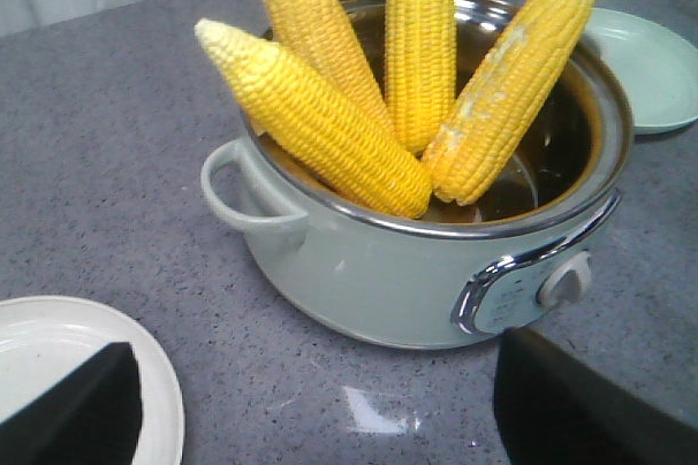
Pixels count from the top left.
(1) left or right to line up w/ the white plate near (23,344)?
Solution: left
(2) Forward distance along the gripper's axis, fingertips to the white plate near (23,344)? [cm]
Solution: 21.8 centimetres
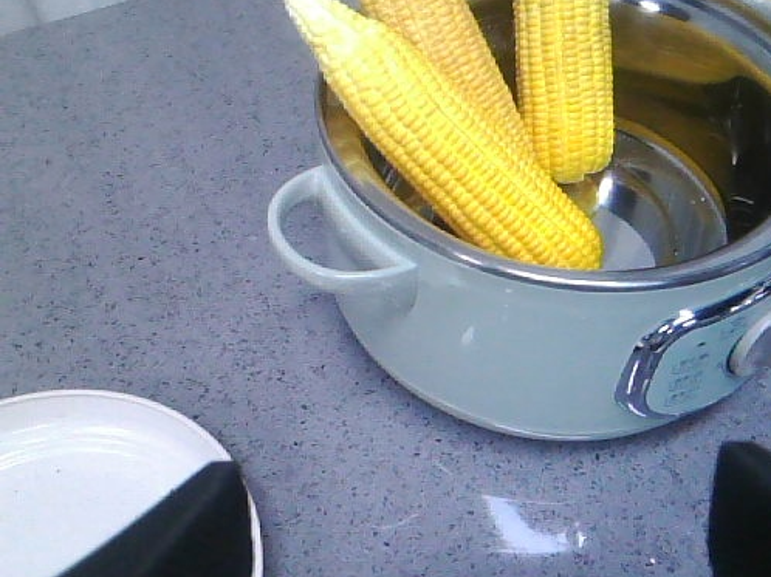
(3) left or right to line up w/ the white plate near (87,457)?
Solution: left
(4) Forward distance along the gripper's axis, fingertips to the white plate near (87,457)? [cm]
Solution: 21.6 centimetres
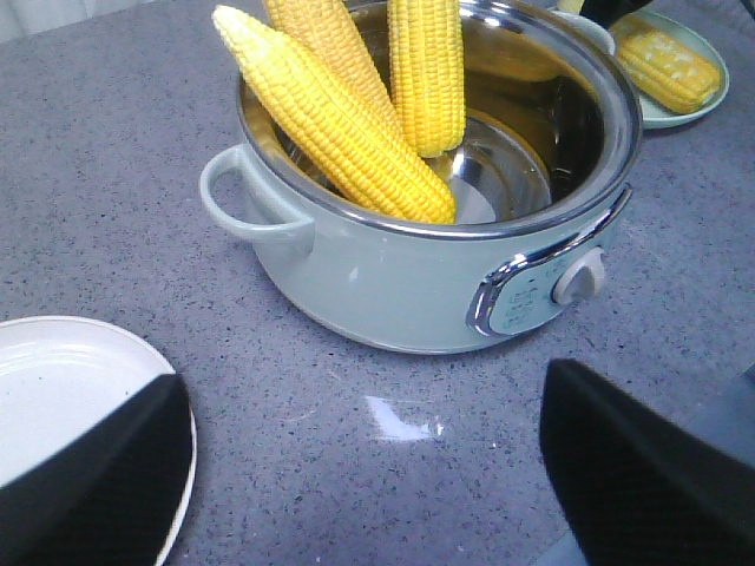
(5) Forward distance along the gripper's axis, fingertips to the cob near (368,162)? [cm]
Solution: 23.6 centimetres
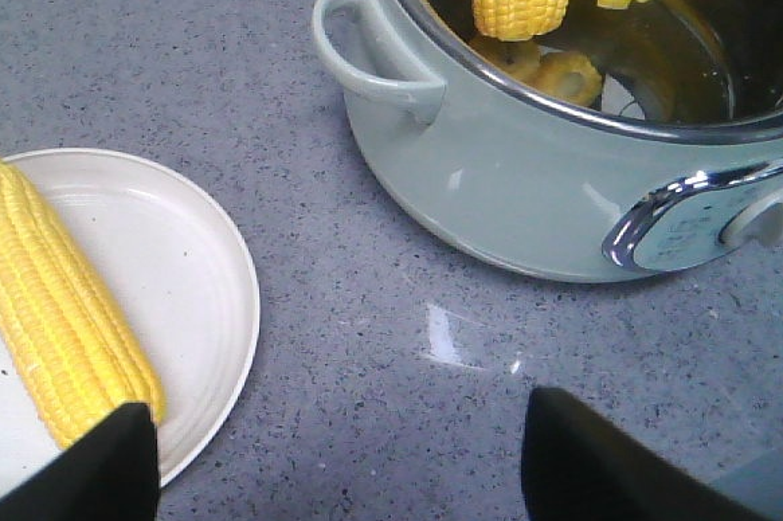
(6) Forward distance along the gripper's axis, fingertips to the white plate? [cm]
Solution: 23.7 centimetres
